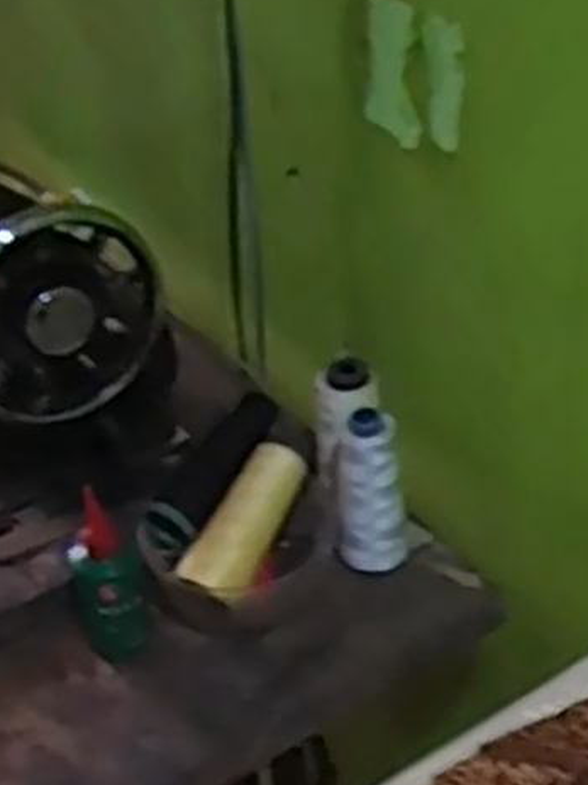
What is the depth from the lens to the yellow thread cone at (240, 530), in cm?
85.6
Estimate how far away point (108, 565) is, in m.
0.810
